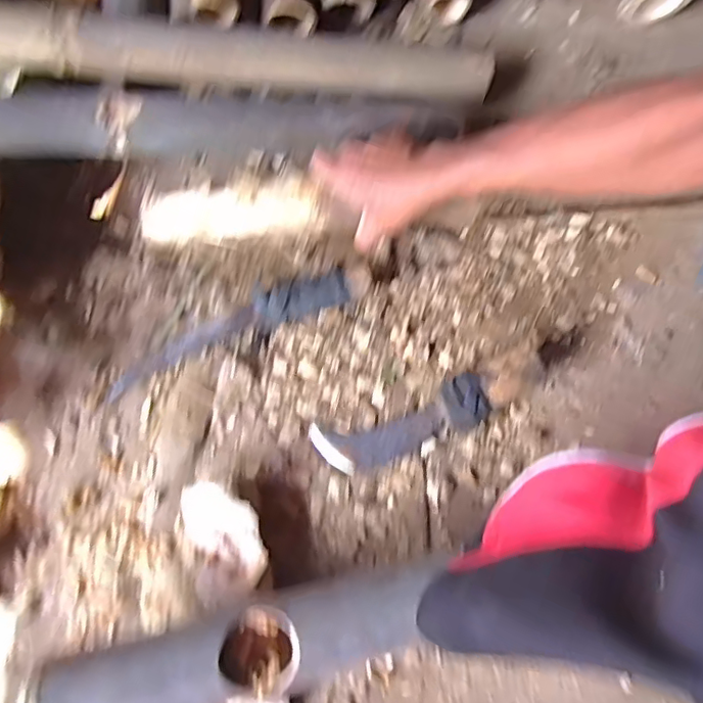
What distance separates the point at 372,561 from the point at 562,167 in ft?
1.316

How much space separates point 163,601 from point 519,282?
0.491 m

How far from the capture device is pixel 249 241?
24.08 inches

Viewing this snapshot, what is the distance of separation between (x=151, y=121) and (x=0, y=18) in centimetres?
17.3

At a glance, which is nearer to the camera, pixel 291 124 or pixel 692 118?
pixel 692 118

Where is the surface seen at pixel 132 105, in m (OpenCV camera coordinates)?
(-0.215, -0.241, 0.566)

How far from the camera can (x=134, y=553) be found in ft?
1.917

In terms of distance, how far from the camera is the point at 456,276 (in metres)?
0.628

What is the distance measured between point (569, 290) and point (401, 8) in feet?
1.315

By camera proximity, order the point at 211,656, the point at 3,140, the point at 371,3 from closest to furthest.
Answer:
the point at 211,656 → the point at 3,140 → the point at 371,3

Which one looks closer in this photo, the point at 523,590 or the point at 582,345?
the point at 523,590

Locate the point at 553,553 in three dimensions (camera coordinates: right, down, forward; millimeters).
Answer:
(87, 87, 245)

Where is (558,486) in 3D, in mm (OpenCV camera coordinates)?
(100, 65, 275)

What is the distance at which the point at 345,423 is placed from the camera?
0.605m

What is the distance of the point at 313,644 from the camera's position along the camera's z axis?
0.461 m

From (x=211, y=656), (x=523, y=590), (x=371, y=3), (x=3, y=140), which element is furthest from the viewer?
(x=371, y=3)

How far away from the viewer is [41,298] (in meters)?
0.634

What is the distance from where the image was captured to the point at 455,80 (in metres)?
0.627

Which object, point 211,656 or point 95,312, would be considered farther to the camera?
point 95,312

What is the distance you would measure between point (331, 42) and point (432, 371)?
0.370 m

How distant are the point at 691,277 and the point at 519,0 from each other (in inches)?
15.81

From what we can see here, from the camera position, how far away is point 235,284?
629 millimetres

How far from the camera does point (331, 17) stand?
0.674 m
